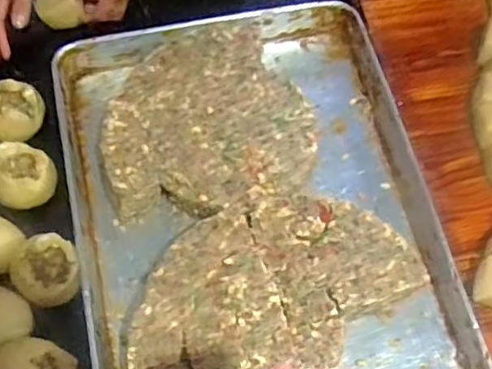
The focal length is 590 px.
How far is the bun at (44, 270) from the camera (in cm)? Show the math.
Edge pixels: (44, 233), (44, 307)
Actual span: about 8.2 cm
Span in the image = 307 - 233 = 74 px
Distance from the camera = focal length * actual span / span in the image = 590 * 8.2 / 74 = 65.4 cm
